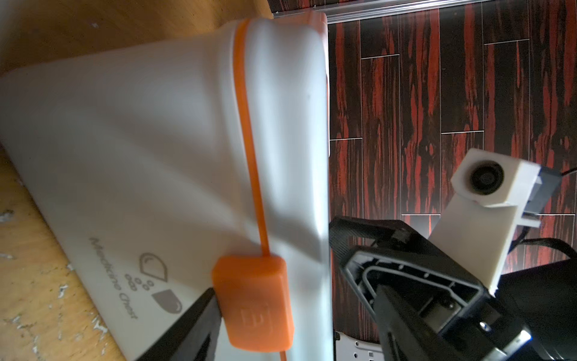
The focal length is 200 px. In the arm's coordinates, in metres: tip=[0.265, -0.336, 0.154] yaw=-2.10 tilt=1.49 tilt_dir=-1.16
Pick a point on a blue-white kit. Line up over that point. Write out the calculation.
Blue-white kit: at (125, 140)
Where the gripper would land: (295, 297)
Gap right in the image ≈ -0.048 m
Gap up in the image ≈ 0.055 m
Image right, in the arm's axes = (cos(yaw), sin(yaw)) = (cos(-2.10), sin(-2.10)) = (-0.505, -0.863)
Image up, in the arm's axes = (-sin(yaw), cos(yaw)) = (0.863, -0.505)
Move = gap right · image right + gap up · image up = -0.048 · (-0.505, -0.863) + 0.055 · (0.863, -0.505) = (0.072, 0.014) m
Goal = tip + move = (0.265, -0.336) + (0.072, 0.014) = (0.337, -0.322) m
Distance to move = √(0.072² + 0.014²) = 0.073 m
Lined up before moving (within 0.02 m)? 0.073 ≥ 0.02, so no
